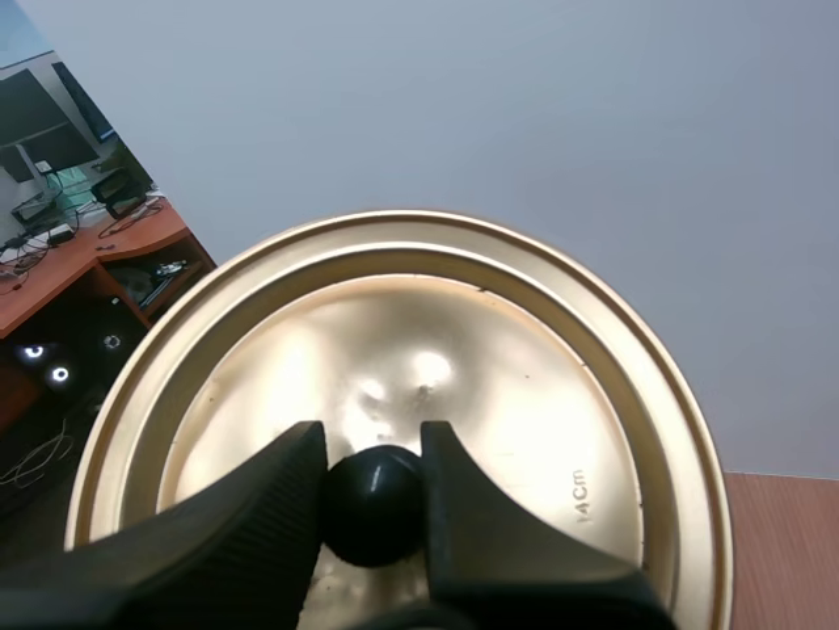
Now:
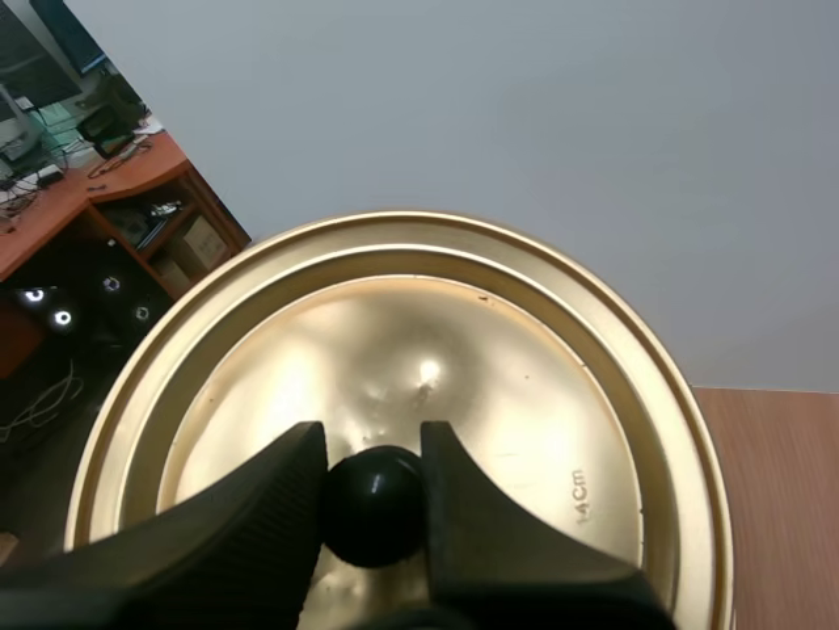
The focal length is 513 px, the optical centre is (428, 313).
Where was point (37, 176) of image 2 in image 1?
[48, 235]
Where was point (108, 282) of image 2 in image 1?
[108, 340]
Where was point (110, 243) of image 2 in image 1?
[114, 301]
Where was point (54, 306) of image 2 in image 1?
[52, 362]
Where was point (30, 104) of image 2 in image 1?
[49, 167]
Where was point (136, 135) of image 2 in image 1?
[148, 198]
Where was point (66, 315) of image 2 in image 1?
[63, 372]
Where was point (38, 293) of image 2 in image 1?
[38, 349]
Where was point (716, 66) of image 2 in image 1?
[703, 169]
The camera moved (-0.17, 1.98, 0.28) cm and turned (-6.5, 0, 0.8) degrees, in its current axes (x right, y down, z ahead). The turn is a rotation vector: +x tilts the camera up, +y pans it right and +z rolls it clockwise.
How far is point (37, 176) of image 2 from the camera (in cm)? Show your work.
In image 1: (48, 235)
Lens distortion: small
Corrected for the turn = (48, 235) rotated by (6.5, 0, -0.8) degrees = (38, 180)
Parallax in y = 180 - 176 = 4 px, too small to triangulate
Depth by eye ≈ 213.7 cm
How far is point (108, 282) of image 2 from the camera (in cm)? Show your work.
In image 1: (108, 340)
Lens distortion: small
Corrected for the turn = (108, 340) rotated by (6.5, 0, -0.8) degrees = (108, 286)
Parallax in y = 286 - 282 = 4 px, too small to triangulate
Depth by eye ≈ 196.6 cm
